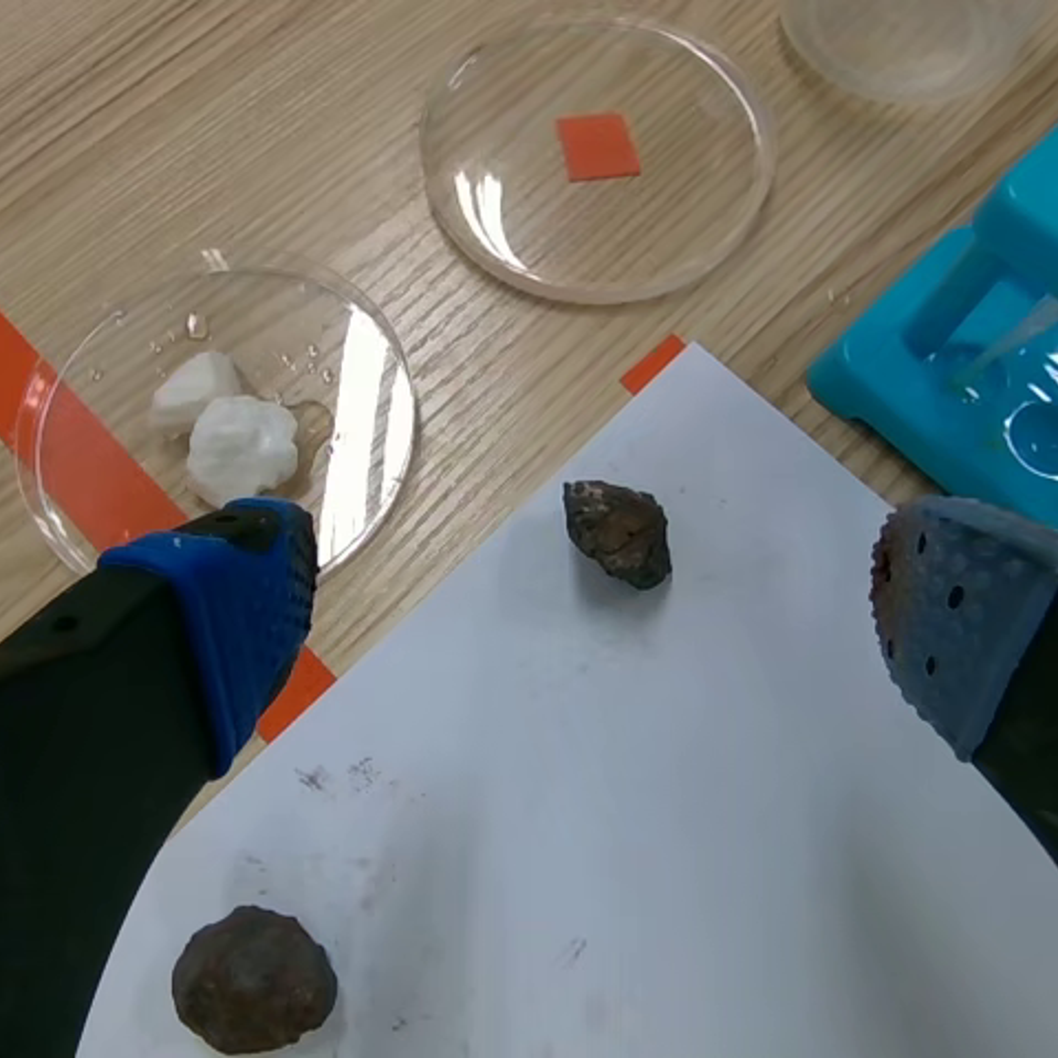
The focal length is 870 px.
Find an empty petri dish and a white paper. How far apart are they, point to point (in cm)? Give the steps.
Empty petri dish: pixel (598, 155), depth ≈ 23.1 cm
White paper: pixel (693, 884), depth ≈ 17.5 cm
Gap in the image plane ≈ 17.4 cm
Depth gap = 23.1 - 17.5 = 5.6 cm
Distance = √(gap in the image plane² + depth gap²) = √(17.4² + 5.6²) = 18.3 cm
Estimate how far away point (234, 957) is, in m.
0.153
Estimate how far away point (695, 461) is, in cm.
20.4
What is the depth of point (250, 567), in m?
0.101
